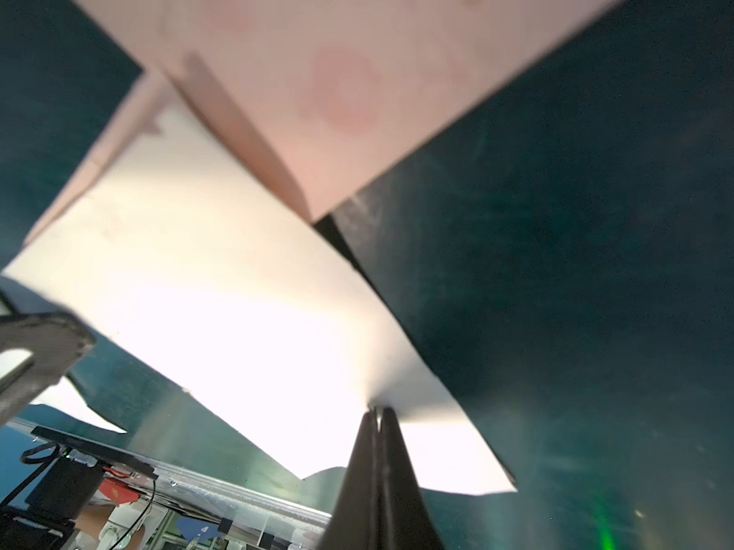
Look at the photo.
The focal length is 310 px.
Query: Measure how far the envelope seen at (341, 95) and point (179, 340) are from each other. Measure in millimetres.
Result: My estimate is 93 millimetres.
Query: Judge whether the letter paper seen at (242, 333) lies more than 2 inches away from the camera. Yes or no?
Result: Yes
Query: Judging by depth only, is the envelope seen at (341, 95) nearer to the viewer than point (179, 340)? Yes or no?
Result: Yes
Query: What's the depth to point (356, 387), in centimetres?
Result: The depth is 9.1 centimetres.
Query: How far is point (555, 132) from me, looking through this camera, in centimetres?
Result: Around 3.5 centimetres.
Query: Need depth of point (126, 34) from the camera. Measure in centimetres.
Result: 3.9 centimetres, roughly.
